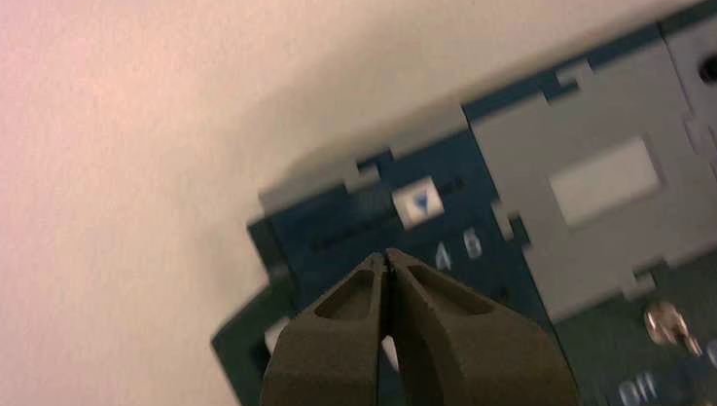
(1) distance from point (283, 70) to point (12, 85) (cm)?
Solution: It comes to 16.9 centimetres.
(2) Find the depth of point (283, 70). (Unit: cm)
Solution: Point (283, 70) sits about 26.7 centimetres away.
(3) I want to know how far point (184, 237) is from the camera. (Unit: cm)
Solution: About 27.1 centimetres.
